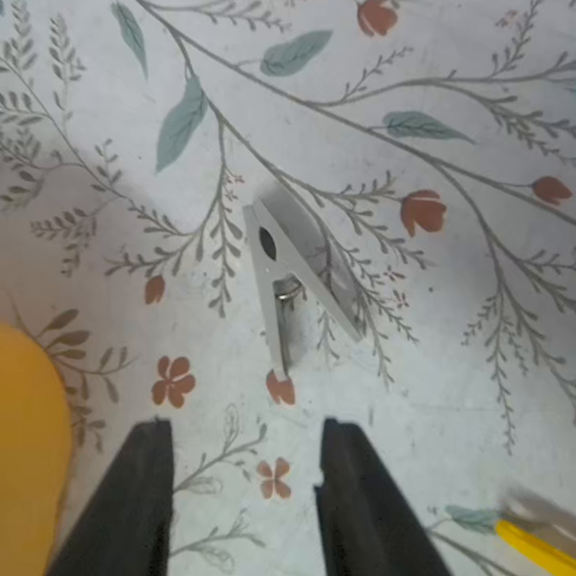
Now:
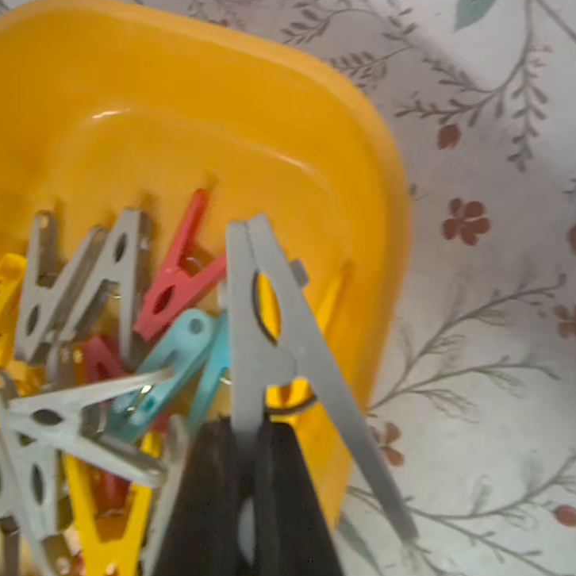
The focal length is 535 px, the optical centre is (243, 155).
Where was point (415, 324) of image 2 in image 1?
hidden
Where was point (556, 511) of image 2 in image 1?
out of view
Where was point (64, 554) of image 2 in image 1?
out of view
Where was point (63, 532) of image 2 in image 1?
out of view
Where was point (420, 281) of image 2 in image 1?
hidden
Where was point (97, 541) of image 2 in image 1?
out of view
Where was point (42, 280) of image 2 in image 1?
out of view
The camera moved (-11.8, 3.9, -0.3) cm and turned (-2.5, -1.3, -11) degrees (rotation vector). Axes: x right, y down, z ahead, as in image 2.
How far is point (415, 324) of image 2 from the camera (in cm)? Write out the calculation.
Match in image 1: hidden, so can't triangulate
Depth by eye ~ 19.4 cm
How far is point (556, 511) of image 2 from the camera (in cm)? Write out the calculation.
Match in image 1: out of view, so can't triangulate
Depth by eye ~ 17.1 cm
